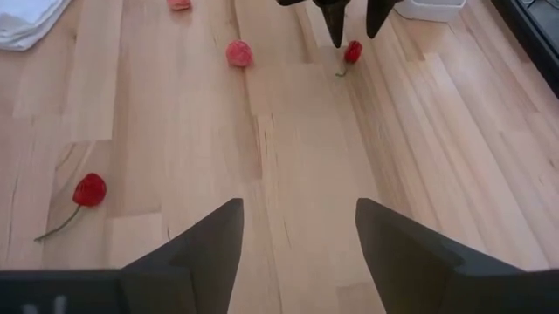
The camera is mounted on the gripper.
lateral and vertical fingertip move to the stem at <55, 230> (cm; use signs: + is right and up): (-19.7, -8.4)
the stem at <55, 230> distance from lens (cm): 23.5
